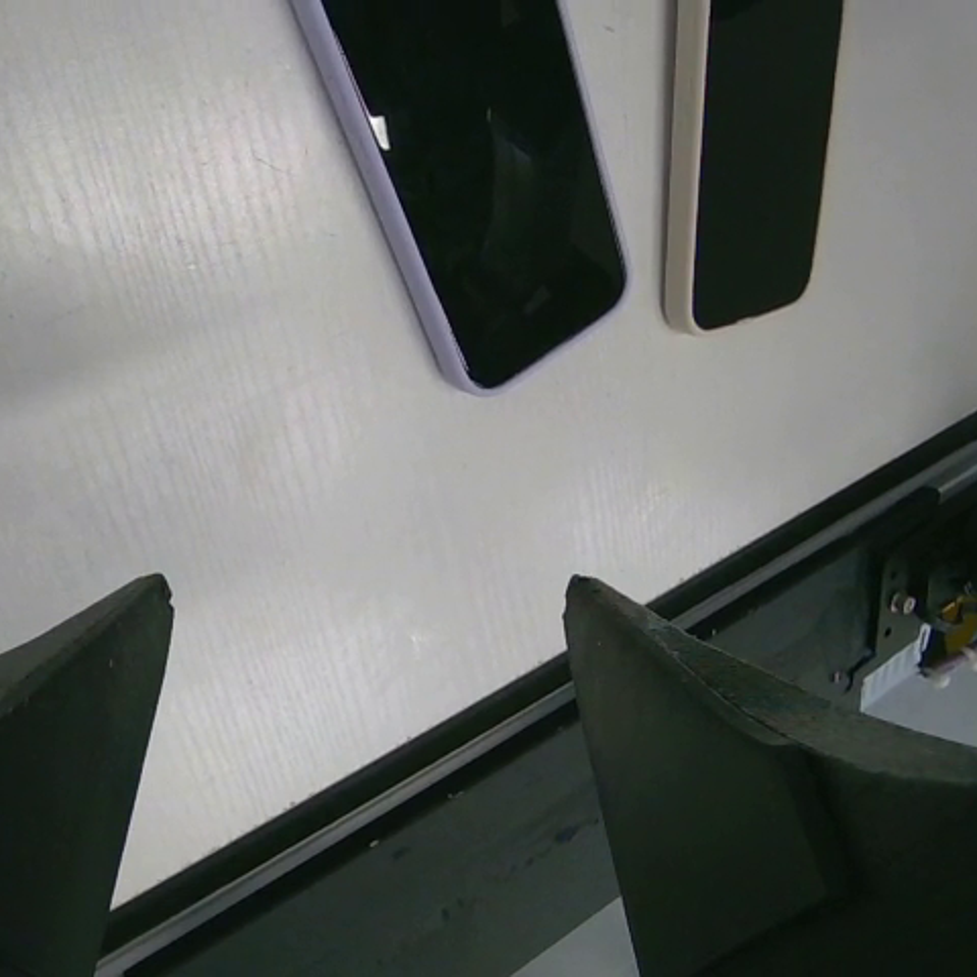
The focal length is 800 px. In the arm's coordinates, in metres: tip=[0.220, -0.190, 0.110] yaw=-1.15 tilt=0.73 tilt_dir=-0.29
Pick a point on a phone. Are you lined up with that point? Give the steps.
Phone: at (454, 92)
Going straight down, the gripper lands at: (199, 461)
Offset right in the image: about 0.075 m
Offset up in the image: about 0.098 m
Image right, in the arm's axes = (cos(yaw), sin(yaw)) = (cos(-1.15), sin(-1.15)) = (0.408, -0.913)
Image up, in the arm's axes = (-sin(yaw), cos(yaw)) = (0.913, 0.408)
Move = offset right * image right + offset up * image up = 0.075 * (0.408, -0.913) + 0.098 * (0.913, 0.408) = (0.120, -0.028) m
Goal = tip + move = (0.220, -0.190) + (0.120, -0.028) = (0.340, -0.218) m
Length of the move = sqrt(0.120^2 + (-0.028)^2) = 0.123 m
Lined up (within 0.02 m)? 0.123 >= 0.02, so no
